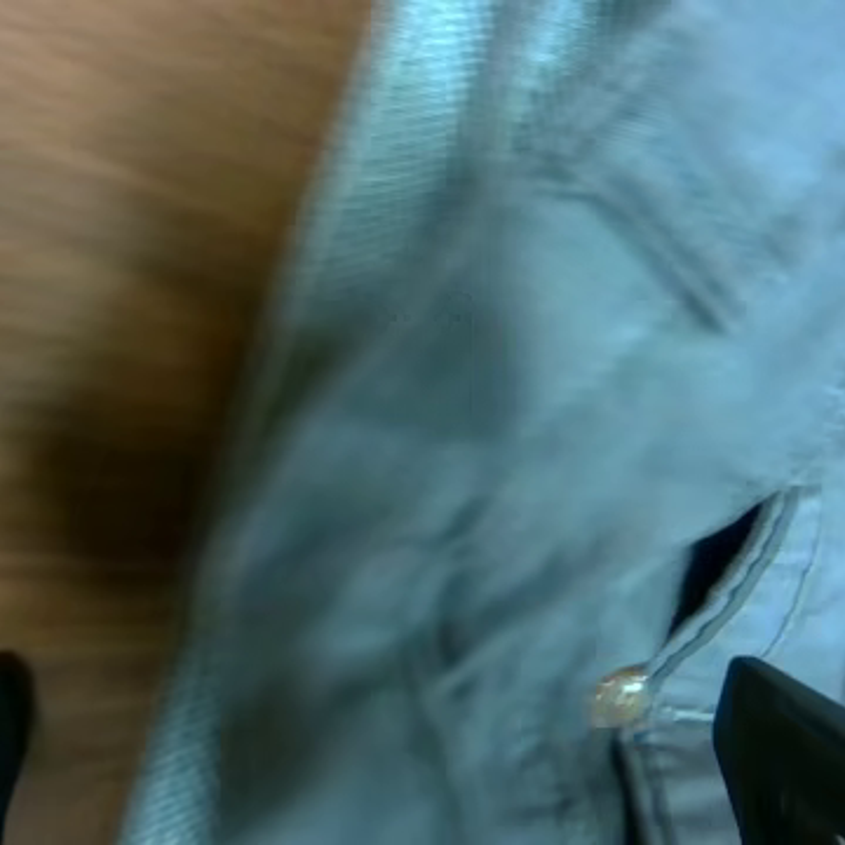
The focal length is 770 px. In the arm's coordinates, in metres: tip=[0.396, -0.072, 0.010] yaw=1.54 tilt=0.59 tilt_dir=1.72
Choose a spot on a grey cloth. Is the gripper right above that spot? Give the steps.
Grey cloth: pixel (695, 285)
Spot straight below the gripper: (268, 592)
Gap right in the image: about 0.093 m
Gap up in the image: about 0.039 m
Image right, in the arm's axes = (cos(yaw), sin(yaw)) = (cos(1.54), sin(1.54)) = (0.031, 1.000)
Image up, in the arm's axes = (-sin(yaw), cos(yaw)) = (-1.000, 0.031)
Move = gap right * image right + gap up * image up = 0.093 * (0.031, 1.000) + 0.039 * (-1.000, 0.031) = (-0.036, 0.094) m
Target = tip + move = (0.396, -0.072) + (-0.036, 0.094) = (0.360, 0.022) m
Length of the move = sqrt((-0.036)^2 + 0.094^2) = 0.101 m
Lined up (within 0.02 m)? 0.101 >= 0.02, so no
